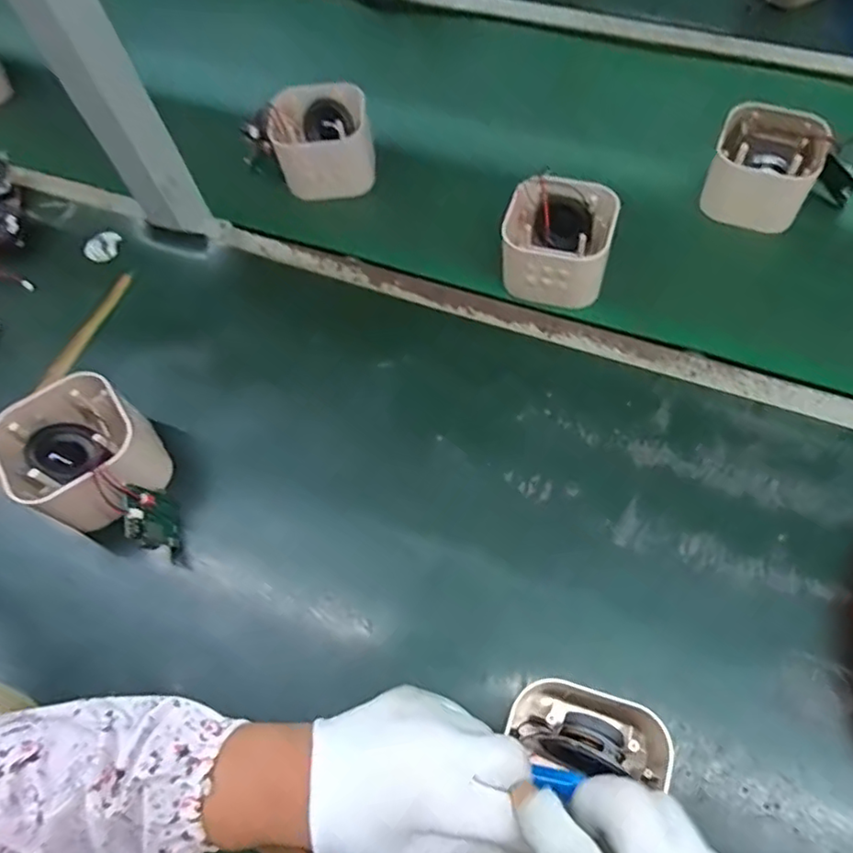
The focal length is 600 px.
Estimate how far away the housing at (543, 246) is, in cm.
51.0
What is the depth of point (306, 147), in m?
0.56
